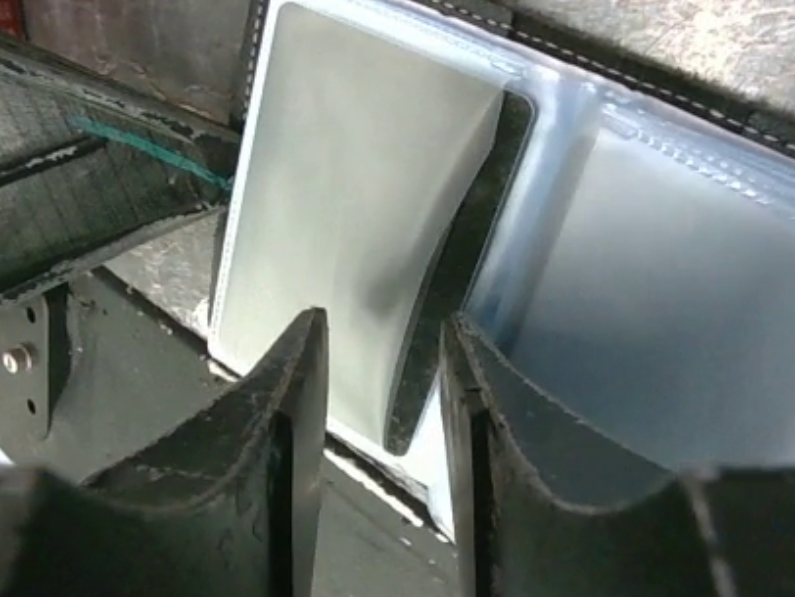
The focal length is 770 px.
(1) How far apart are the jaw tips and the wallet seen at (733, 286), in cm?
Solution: ~6.4 cm
